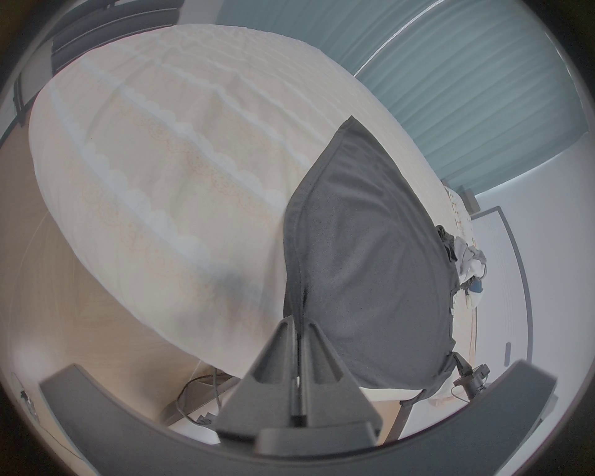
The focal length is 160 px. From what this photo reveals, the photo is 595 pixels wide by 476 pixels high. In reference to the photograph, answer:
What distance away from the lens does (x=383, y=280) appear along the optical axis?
0.19m

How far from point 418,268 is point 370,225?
0.15 meters

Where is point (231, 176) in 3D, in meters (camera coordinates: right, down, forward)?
(-0.056, -0.053, 0.129)

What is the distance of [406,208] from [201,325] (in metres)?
0.38

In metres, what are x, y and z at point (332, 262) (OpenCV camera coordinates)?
(0.034, 0.023, 0.149)

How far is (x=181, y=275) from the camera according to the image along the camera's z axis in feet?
0.30

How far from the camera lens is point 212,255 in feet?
0.35

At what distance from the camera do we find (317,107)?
250mm

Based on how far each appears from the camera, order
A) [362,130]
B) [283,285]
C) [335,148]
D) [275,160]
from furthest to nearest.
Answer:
[362,130], [335,148], [275,160], [283,285]

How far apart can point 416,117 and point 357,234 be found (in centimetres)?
163.0

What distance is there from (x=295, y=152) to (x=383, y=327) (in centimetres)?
23.6

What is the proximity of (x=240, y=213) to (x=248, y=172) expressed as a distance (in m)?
0.04

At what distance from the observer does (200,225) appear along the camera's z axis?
106 mm

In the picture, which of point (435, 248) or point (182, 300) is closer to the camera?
point (182, 300)

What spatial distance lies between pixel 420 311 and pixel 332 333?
204mm

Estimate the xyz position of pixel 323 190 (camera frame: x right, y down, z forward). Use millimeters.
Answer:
(32, -55, 180)

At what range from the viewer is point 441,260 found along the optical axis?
0.32 m

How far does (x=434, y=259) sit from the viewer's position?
29.8 cm

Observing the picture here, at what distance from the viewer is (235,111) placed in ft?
0.49

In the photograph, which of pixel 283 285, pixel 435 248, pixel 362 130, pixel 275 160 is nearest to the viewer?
pixel 283 285

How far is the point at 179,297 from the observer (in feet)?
0.29

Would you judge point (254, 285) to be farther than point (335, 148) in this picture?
No
